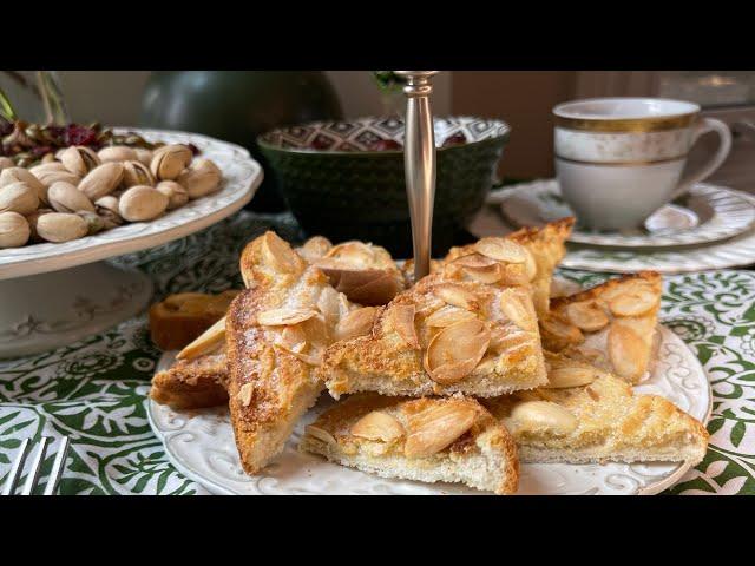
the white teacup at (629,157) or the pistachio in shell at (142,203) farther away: The white teacup
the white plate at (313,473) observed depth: 14.8 inches
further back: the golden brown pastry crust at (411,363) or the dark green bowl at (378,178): The dark green bowl
